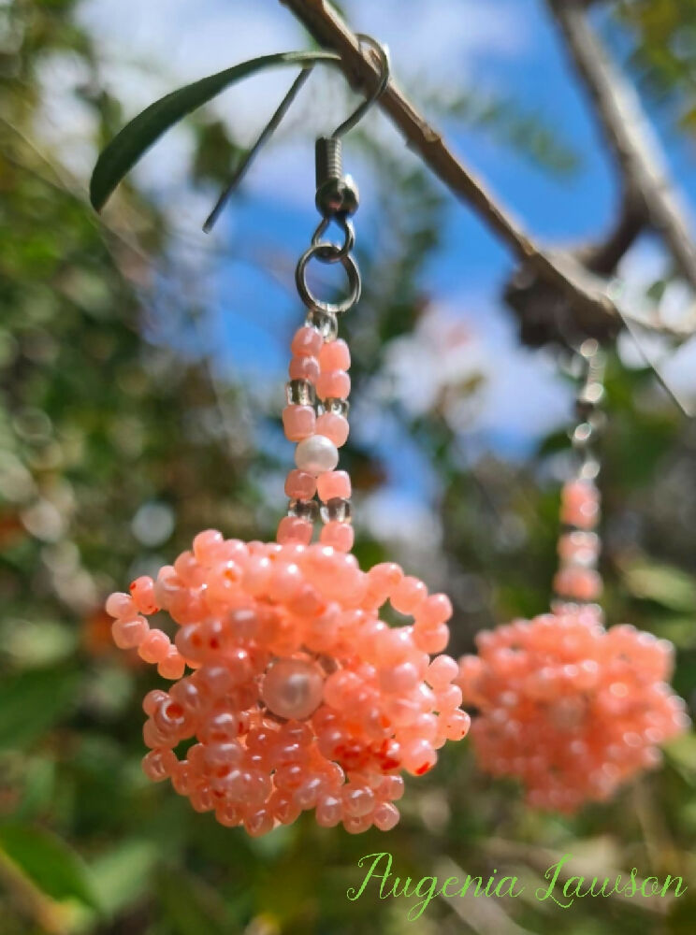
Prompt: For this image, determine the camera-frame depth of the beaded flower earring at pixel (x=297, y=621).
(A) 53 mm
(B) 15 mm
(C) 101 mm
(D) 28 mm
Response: (C) 101 mm

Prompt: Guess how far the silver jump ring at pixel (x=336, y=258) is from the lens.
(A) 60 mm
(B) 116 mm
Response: (B) 116 mm

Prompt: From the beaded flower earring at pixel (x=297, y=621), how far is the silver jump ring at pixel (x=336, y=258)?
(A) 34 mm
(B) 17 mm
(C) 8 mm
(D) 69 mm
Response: (A) 34 mm

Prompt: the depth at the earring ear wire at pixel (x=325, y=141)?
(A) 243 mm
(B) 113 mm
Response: (B) 113 mm

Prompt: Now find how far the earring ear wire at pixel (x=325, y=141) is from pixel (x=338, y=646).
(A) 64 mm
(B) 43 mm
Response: (B) 43 mm

